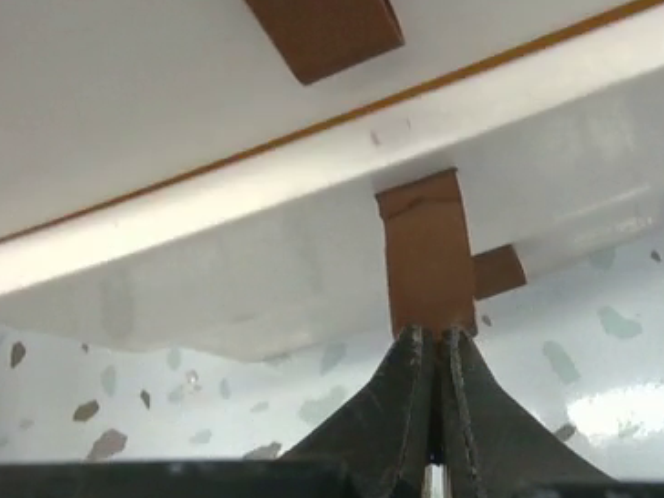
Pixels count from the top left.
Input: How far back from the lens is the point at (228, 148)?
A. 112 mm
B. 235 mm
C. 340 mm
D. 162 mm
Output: D. 162 mm
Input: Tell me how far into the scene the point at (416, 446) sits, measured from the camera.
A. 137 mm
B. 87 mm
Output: B. 87 mm
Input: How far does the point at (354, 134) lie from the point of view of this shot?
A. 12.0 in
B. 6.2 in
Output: B. 6.2 in
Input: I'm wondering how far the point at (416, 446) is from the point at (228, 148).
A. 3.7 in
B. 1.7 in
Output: A. 3.7 in
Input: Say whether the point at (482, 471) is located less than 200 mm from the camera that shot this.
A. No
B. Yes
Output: B. Yes
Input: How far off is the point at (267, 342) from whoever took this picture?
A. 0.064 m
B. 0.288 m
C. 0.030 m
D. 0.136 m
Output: B. 0.288 m
